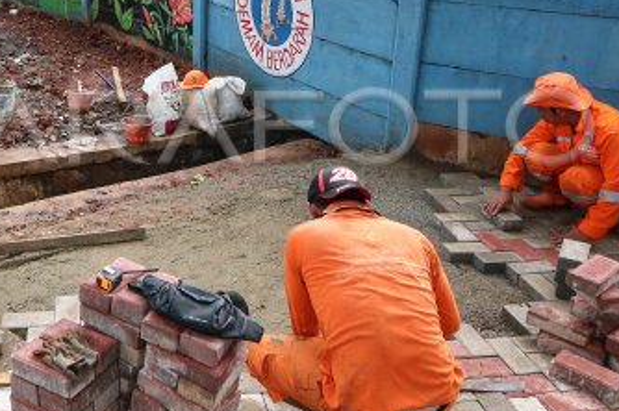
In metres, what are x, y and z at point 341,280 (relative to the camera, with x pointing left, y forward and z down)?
(-0.09, 2.53, 0.25)

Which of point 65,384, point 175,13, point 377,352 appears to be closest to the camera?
point 65,384

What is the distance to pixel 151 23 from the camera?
26.8ft

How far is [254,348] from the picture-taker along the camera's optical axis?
284cm

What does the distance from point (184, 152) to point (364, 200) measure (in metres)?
3.88

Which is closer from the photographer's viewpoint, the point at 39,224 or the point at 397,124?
the point at 39,224

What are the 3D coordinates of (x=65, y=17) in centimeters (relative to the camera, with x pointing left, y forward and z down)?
(380, 987, -294)

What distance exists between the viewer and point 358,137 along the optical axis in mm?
5898

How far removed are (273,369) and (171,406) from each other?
2.30 feet

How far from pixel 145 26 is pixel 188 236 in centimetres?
474

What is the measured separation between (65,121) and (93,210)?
5.97 ft

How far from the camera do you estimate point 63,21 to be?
32.3 feet

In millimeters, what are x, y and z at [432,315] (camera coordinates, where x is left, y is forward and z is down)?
(-397, 2609, 372)

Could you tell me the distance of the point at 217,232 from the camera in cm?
456

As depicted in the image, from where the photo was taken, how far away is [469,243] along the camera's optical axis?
4.51 m

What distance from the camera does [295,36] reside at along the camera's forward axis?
6.13 m

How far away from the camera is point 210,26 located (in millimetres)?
7190

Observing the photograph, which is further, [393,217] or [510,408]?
[393,217]

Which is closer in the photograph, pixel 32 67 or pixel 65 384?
pixel 65 384

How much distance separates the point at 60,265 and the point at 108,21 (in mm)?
6084

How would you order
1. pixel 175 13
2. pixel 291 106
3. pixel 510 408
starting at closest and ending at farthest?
pixel 510 408 < pixel 291 106 < pixel 175 13

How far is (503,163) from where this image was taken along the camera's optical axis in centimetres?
543

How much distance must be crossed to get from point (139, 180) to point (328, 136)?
1733mm
